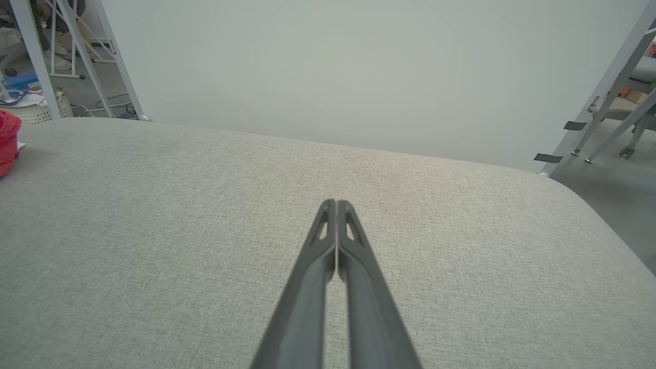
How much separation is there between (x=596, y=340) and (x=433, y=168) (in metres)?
0.27

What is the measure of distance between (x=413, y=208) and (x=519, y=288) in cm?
13.2

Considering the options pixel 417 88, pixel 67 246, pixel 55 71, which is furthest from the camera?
pixel 55 71

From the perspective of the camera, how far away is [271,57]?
60.5 centimetres

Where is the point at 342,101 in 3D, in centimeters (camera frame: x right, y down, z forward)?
(4.1, -20.9, 64.2)

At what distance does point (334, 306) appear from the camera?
21.5 cm

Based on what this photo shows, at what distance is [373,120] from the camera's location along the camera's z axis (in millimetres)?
657

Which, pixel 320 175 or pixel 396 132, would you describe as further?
pixel 396 132

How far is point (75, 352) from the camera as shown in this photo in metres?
0.18

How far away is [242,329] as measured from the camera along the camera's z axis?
19.9cm

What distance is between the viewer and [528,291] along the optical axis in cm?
24.0

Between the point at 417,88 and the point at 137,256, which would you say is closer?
the point at 137,256

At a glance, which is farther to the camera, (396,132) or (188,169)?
(396,132)

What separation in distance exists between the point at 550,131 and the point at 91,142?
0.96m

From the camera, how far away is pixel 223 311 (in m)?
0.21

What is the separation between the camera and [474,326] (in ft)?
0.69

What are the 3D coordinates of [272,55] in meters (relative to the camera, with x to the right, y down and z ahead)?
(-0.130, -0.307, 0.601)

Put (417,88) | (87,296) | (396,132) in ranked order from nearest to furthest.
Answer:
1. (87,296)
2. (417,88)
3. (396,132)

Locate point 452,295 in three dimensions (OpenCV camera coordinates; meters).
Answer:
(0.116, 0.104, 0.230)

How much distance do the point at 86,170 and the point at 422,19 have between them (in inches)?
25.14

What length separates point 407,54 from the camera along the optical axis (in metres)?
0.55

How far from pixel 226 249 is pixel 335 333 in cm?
13.2

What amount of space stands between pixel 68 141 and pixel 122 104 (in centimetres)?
135.9
